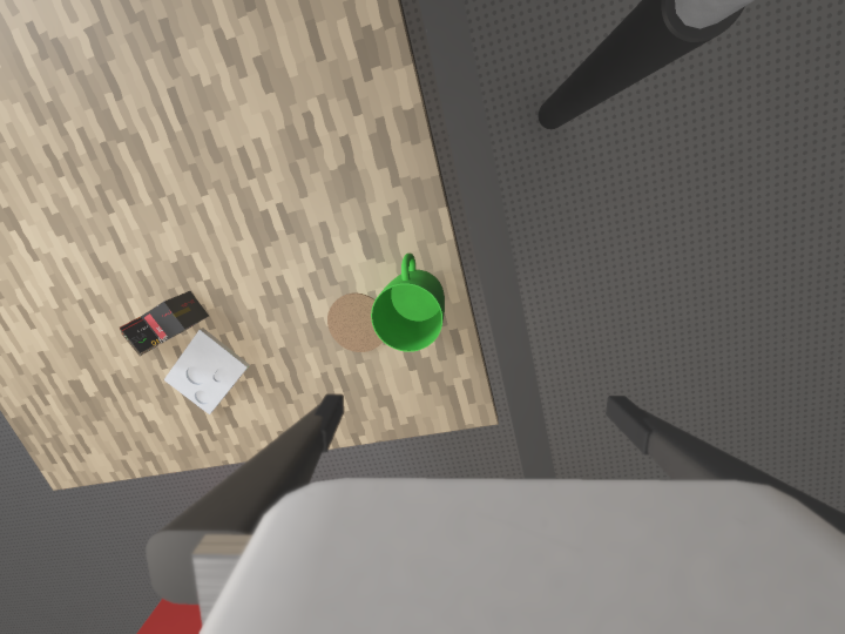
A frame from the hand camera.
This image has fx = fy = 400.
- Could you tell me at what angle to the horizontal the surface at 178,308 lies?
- Approximately 89°.
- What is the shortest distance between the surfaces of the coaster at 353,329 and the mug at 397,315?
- Approximately 0.6 inches.
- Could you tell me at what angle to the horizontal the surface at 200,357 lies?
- Approximately 0°.
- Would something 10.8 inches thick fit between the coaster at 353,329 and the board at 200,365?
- No.
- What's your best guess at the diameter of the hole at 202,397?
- Approximately 1.1 inches.
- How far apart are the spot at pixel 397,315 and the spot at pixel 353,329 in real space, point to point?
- Approximately 3.1 inches.
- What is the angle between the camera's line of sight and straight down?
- Approximately 21°.
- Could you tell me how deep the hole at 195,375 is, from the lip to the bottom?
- Approximately 0.2 inches.
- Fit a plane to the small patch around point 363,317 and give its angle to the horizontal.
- Approximately 0°.
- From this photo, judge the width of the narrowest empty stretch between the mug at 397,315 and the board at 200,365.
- Approximately 10.9 inches.
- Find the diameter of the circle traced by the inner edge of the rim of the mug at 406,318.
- Approximately 3.5 inches.
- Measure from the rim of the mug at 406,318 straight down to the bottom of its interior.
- Approximately 4.0 inches.
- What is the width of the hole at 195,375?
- Approximately 1.4 inches.
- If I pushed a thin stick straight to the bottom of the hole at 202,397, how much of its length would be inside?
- Approximately 0.2 inches.
